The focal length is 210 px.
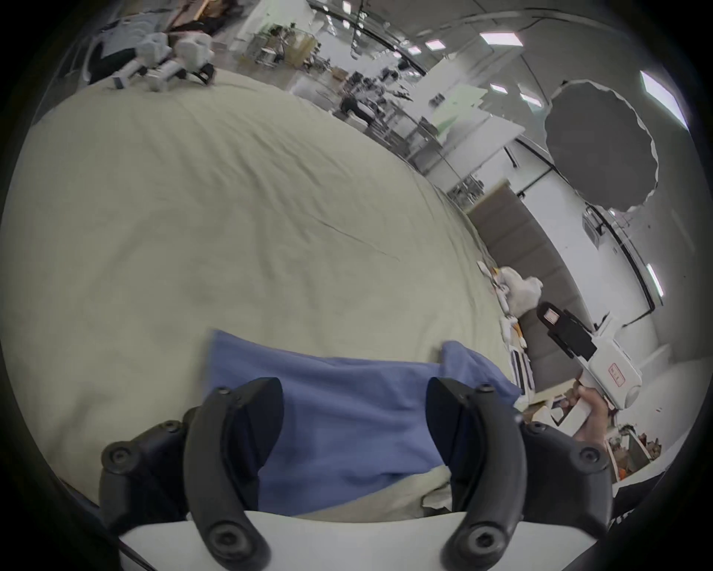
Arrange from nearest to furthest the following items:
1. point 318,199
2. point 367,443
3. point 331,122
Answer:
point 367,443 < point 318,199 < point 331,122

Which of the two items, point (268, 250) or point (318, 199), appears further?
point (318, 199)

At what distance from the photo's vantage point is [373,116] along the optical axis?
2.96 metres

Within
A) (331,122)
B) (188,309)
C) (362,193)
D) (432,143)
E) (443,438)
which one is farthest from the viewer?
(432,143)

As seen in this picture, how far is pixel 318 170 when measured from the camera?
0.37m

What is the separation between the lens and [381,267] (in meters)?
0.33

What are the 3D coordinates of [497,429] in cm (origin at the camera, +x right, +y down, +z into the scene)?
(4.8, 4.9, 5.0)

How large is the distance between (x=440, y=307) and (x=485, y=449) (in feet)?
1.18

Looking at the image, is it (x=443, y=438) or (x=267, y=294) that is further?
(x=267, y=294)

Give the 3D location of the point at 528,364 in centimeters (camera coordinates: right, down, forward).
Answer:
(72.6, 33.3, 65.9)

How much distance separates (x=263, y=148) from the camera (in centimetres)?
30.1

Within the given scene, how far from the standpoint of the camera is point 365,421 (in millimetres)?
168

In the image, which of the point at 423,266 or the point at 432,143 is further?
the point at 432,143

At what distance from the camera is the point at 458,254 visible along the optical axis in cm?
64.0

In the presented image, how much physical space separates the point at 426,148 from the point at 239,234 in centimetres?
446.9

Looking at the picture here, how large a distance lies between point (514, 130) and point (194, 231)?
131.39 inches

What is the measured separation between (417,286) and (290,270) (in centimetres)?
23.5

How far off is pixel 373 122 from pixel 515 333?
3.91 meters

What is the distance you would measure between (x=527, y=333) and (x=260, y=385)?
1076 millimetres

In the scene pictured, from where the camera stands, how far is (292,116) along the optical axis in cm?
46.5

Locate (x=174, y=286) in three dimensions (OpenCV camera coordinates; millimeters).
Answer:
(-155, 0, 135)

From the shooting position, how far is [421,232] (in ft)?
1.72

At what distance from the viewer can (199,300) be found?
14.6 centimetres
